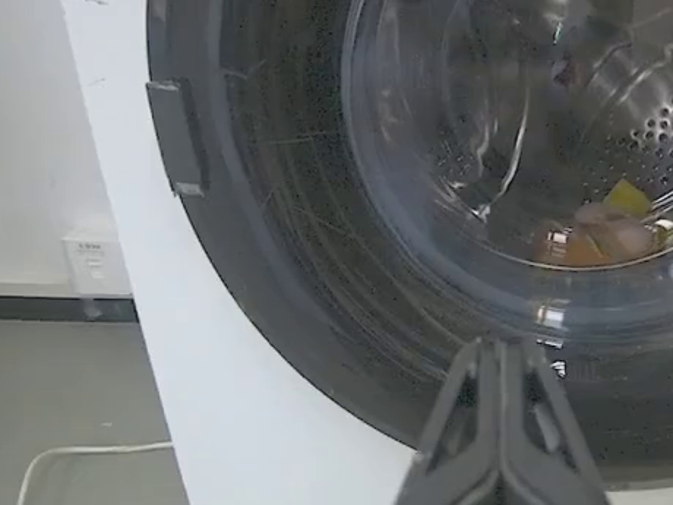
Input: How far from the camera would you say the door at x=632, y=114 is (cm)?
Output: 43 cm from the camera.
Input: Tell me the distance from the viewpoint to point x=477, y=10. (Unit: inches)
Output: Maybe 17 in.
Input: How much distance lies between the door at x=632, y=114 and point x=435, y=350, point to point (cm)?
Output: roughly 20 cm
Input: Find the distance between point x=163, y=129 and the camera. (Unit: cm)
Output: Roughly 43 cm from the viewpoint.
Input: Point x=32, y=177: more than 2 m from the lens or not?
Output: no
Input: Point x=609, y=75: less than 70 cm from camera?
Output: yes
